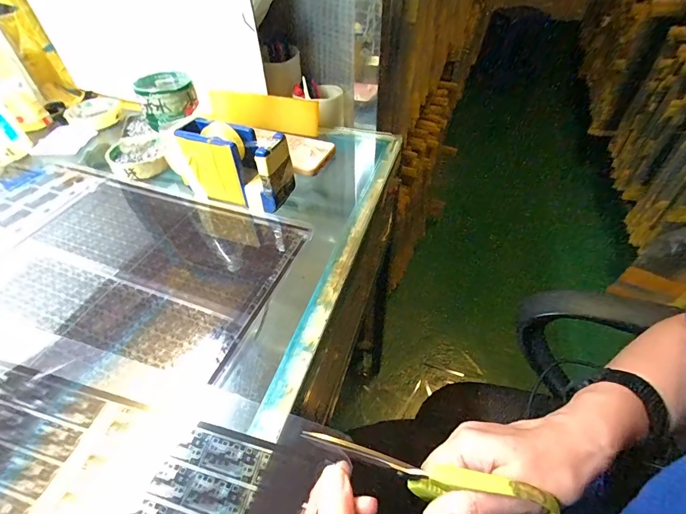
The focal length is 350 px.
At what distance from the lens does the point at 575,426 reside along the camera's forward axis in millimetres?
243

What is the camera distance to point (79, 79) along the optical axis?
655mm

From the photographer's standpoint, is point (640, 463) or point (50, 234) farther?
point (50, 234)

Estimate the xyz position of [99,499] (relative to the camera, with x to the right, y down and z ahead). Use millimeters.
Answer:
(-152, 151, 217)

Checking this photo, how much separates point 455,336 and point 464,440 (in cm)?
97.6

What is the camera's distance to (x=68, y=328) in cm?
30.3

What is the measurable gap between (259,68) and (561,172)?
4.696 feet

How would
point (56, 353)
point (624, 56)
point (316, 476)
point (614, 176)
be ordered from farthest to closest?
point (614, 176) > point (624, 56) > point (56, 353) > point (316, 476)

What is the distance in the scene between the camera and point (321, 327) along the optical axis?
30.9 cm

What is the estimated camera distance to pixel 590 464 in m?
0.225

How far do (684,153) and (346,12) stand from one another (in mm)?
1111

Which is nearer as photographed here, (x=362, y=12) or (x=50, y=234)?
(x=50, y=234)

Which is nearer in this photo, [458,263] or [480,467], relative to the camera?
[480,467]

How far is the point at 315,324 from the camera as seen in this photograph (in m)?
0.308

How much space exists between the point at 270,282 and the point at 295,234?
68mm

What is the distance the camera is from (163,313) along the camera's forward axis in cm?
31.1

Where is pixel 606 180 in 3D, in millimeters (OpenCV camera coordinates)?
(1050, -305, 1390)

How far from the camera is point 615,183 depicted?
4.485ft

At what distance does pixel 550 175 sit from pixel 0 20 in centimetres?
176.4

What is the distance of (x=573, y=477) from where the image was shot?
0.720 feet

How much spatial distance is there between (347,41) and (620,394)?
21.86 inches

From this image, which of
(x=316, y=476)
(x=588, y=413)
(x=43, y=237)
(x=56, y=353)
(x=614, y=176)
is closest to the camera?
(x=316, y=476)

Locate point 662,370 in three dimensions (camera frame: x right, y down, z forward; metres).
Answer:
(0.260, 0.092, 0.284)
